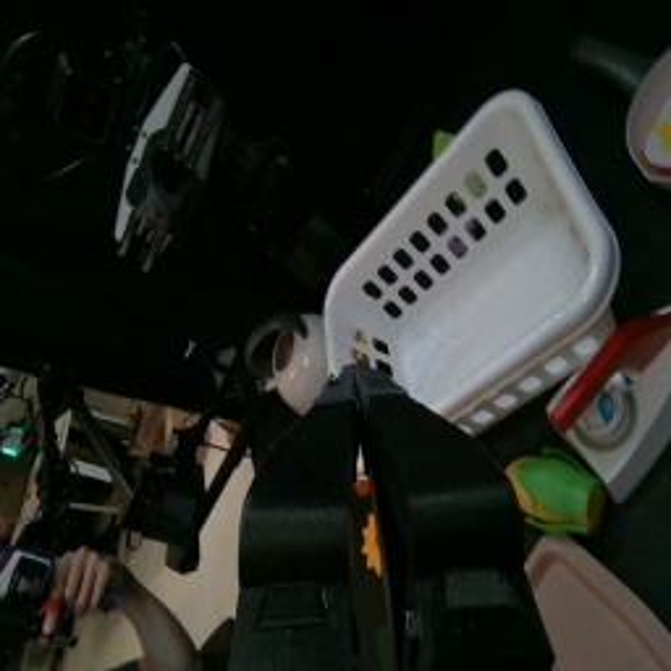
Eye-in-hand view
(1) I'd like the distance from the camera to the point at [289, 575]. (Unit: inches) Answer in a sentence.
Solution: From the viewpoint of this photo, the point at [289, 575] is 2.8 in away.
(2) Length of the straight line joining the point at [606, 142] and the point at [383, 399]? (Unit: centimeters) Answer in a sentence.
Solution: A straight line from the point at [606, 142] to the point at [383, 399] would be 43.7 cm long.
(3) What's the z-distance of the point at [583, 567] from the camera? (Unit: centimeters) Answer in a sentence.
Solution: From where the picture was taken, the point at [583, 567] is about 31.3 cm away.
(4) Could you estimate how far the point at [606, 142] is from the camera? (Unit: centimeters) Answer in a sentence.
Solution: Looking through the camera, the point at [606, 142] is about 41.9 cm away.
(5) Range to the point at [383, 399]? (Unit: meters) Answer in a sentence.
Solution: The distance from the camera to the point at [383, 399] is 0.111 m.
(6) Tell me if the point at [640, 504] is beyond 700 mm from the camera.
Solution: nope
